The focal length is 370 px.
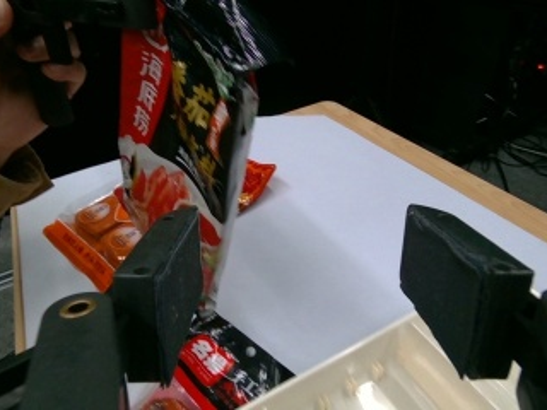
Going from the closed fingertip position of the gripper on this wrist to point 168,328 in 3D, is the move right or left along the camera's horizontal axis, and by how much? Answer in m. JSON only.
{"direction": "left", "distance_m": 0.028}

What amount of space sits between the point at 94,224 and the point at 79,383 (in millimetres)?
422

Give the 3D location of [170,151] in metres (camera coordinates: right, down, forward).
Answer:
(-0.066, -0.034, 0.236)

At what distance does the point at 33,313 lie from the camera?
35.8 centimetres

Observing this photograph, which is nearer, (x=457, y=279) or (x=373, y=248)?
(x=457, y=279)

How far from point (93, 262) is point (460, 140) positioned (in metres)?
1.62

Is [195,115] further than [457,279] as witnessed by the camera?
Yes

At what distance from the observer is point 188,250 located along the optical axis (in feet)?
0.28

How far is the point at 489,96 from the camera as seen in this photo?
1592 millimetres

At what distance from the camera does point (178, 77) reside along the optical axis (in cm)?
20.9

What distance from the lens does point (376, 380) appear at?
0.29 metres

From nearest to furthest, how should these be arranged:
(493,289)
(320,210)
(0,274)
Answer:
1. (493,289)
2. (320,210)
3. (0,274)

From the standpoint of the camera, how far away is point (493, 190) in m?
0.50

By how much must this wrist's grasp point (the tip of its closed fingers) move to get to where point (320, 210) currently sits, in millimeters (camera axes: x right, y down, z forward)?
(50, 1, 349)

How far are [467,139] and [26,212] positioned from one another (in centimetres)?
164.0

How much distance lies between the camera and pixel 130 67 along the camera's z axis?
248mm

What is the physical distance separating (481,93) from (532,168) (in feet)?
1.52

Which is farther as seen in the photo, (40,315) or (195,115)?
(40,315)

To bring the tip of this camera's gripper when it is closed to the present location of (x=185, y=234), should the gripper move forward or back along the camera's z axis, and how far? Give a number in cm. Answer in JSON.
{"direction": "back", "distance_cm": 2.8}

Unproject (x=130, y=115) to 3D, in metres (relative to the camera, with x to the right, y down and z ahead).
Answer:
(-0.101, -0.064, 0.262)

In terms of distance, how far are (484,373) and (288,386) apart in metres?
0.19

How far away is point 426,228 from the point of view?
0.286 ft

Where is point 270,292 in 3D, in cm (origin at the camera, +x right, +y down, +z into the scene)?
(-0.3, 8.7, 36.7)

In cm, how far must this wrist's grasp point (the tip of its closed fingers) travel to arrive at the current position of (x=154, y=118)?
16.5

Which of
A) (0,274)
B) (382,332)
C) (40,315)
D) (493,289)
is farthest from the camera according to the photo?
(0,274)

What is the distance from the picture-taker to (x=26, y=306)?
1.199ft

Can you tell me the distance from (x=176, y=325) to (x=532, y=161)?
202.2 centimetres
